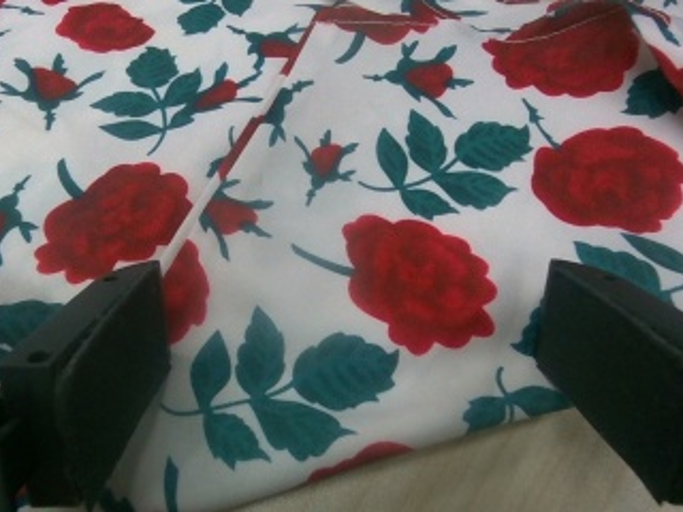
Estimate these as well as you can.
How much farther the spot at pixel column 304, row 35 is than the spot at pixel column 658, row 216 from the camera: 2.8 centimeters.
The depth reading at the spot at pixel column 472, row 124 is 13.7 centimeters.
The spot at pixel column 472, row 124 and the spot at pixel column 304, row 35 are 6.3 centimeters apart.
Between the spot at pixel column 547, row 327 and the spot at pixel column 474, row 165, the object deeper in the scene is the spot at pixel column 474, row 165.
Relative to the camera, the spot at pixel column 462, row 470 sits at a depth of 9.2 centimeters.
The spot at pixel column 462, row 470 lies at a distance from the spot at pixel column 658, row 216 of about 8.4 centimeters.
